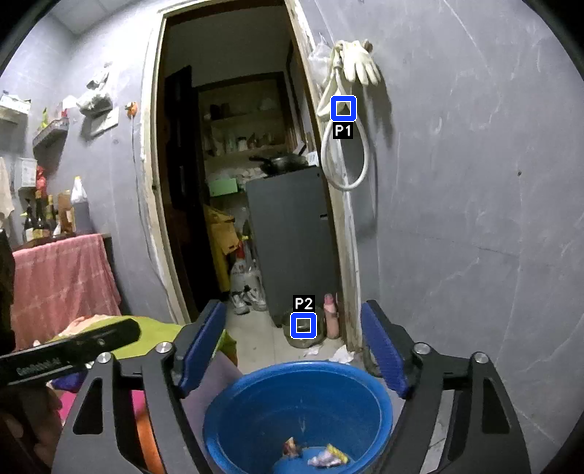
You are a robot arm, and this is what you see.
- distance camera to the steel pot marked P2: 1.06 metres
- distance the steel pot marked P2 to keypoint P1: 0.96 metres
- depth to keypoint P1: 0.66 metres
